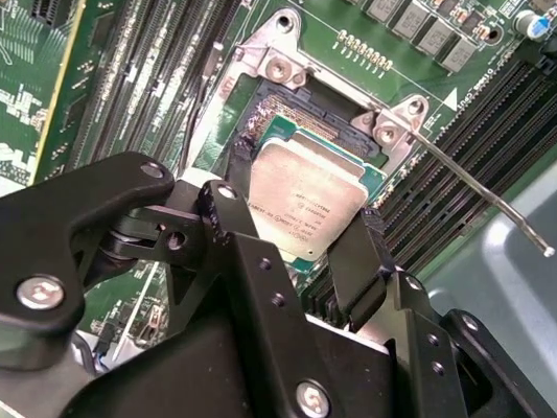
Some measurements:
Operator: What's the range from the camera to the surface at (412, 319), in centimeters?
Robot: Close to 9.9 centimeters.
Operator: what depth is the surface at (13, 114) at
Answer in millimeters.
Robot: Depth: 154 millimeters.
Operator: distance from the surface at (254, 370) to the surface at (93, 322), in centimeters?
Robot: They're about 18.5 centimeters apart.
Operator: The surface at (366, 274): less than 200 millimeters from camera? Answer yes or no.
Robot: Yes.
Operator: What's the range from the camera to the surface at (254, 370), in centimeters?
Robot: Approximately 6.6 centimeters.
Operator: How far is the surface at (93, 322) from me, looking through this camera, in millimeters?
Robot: 219 millimeters.
